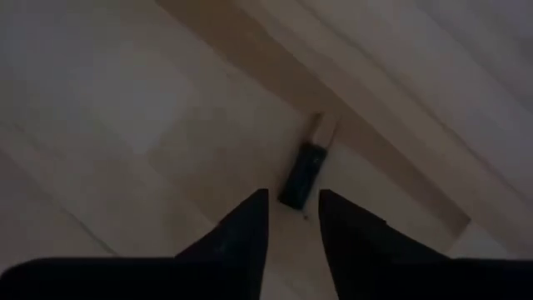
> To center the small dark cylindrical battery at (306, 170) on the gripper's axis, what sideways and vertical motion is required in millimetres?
In the plane normal to the approach direction, the tool must move to align with the small dark cylindrical battery at (306, 170) by 7 mm to the right and 1 mm up.
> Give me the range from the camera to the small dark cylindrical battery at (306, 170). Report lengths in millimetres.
The z-distance from the camera to the small dark cylindrical battery at (306, 170) is 131 mm.
